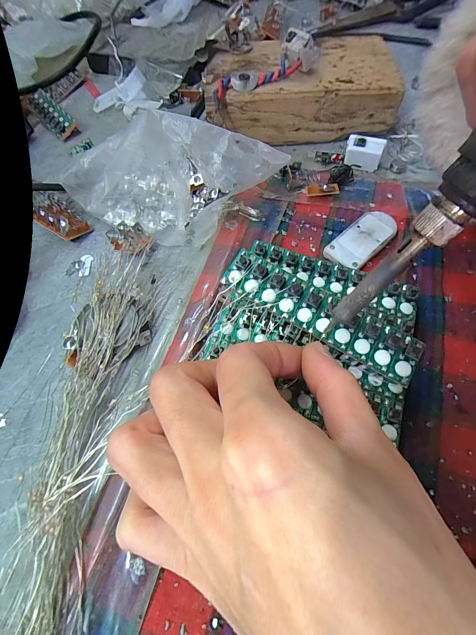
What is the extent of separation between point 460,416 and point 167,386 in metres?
0.14

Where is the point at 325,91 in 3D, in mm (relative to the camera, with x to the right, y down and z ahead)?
(62, -160, 216)

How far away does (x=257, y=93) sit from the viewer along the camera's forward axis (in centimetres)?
21.5

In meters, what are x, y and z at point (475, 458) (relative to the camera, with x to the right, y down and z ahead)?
(0.109, 0.065, 0.139)

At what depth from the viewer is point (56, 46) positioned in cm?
28.9

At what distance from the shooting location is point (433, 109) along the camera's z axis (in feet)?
0.48

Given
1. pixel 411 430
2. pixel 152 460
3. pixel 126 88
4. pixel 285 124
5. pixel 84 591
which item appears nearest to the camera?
pixel 152 460

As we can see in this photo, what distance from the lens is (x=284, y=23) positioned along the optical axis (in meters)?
0.34

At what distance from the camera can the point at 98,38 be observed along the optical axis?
0.993 feet

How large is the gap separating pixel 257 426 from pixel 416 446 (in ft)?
0.36

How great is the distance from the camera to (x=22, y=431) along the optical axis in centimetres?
15.5

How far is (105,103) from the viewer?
27.9 centimetres

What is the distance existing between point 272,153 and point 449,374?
0.16 meters

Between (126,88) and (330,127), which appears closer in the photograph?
(330,127)

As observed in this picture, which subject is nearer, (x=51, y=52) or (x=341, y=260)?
(x=341, y=260)

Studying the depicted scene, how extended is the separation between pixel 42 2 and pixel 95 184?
0.32 meters

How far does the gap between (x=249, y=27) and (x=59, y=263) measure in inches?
12.52

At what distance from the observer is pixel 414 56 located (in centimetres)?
30.8

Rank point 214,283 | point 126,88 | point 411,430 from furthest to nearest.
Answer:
1. point 126,88
2. point 214,283
3. point 411,430

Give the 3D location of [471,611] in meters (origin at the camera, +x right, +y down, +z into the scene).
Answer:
(0.046, 0.058, 0.059)

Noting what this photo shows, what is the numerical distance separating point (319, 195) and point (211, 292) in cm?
10.4

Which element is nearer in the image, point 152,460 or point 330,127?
point 152,460

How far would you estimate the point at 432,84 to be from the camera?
145 millimetres
